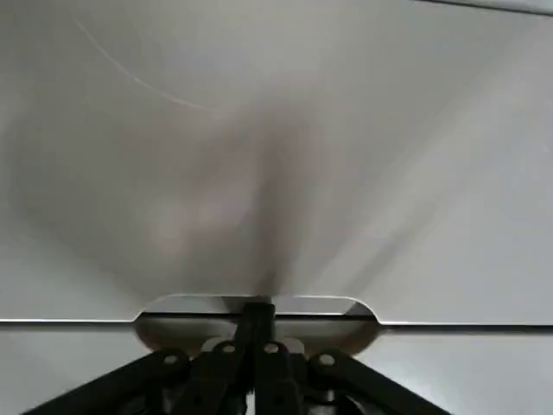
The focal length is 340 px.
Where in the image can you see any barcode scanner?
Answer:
I don't see any barcode scanner in this image.
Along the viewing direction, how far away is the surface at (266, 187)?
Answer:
Around 14.3 cm.
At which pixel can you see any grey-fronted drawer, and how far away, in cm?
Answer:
(260, 173), 14.2 cm
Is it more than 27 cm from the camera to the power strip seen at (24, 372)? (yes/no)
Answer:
I can't answer that: there isn't a power strip in the photo.
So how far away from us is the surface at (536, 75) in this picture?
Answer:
Approximately 14.7 cm.
